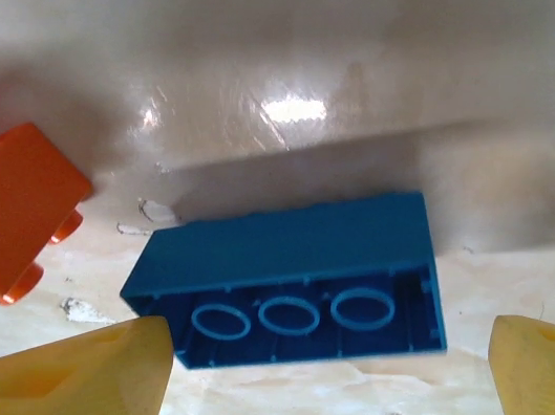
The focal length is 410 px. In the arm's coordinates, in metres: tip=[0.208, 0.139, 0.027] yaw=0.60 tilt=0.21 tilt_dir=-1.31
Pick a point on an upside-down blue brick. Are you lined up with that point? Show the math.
Upside-down blue brick: pixel (297, 281)
Where the gripper would land: (331, 336)
Offset right in the image ≈ -0.007 m
Offset up in the image ≈ 0.016 m
Image right, in the arm's axes = (cos(yaw), sin(yaw)) = (cos(0.60), sin(0.60)) = (0.825, 0.565)
Image up, in the arm's axes = (-sin(yaw), cos(yaw)) = (-0.565, 0.825)
Move = offset right * image right + offset up * image up = -0.007 * (0.825, 0.565) + 0.016 * (-0.565, 0.825) = (-0.015, 0.009) m
Target = tip + move = (0.208, 0.139) + (-0.015, 0.009) = (0.193, 0.148) m
Distance to move = sqrt((-0.015)^2 + 0.009^2) = 0.017 m
Lined up (within 0.02 m)? 0.017 < 0.02, so yes
